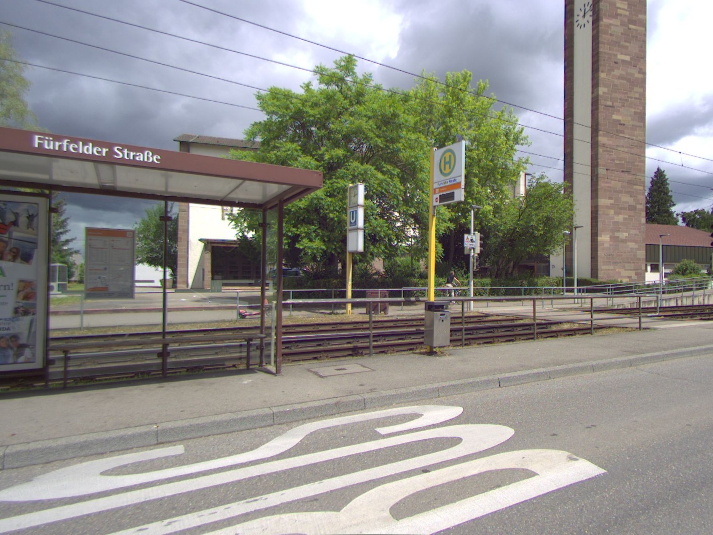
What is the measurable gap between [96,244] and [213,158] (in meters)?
2.11

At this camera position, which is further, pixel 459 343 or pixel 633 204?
pixel 633 204

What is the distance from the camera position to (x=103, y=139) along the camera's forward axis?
4.04 metres

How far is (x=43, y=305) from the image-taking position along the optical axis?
5214mm

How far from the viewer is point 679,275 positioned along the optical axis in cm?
3491

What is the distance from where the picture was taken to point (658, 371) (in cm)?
644

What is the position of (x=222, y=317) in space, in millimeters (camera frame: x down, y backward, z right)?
(1471, -13684, -4105)

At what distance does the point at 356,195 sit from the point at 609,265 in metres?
29.6

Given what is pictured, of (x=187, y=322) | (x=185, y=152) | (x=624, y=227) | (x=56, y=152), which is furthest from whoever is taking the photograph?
(x=624, y=227)

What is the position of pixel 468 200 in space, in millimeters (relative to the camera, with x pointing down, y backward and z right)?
(-3447, -23267, 6013)

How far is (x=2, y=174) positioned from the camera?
5.08m

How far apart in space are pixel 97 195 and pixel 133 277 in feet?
3.38

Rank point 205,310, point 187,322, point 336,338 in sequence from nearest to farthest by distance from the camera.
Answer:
point 336,338 → point 187,322 → point 205,310

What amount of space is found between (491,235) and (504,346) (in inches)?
886

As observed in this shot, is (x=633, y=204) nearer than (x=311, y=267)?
No

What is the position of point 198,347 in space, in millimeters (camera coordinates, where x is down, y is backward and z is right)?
(1513, -8830, -3120)

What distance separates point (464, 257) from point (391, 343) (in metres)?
20.7

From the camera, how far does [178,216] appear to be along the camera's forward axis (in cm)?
4437

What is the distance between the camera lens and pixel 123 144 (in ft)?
13.5

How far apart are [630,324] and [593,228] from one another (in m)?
27.4

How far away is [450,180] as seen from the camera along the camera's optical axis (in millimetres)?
6921

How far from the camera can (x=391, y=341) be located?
9188 millimetres

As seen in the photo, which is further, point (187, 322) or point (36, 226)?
point (187, 322)
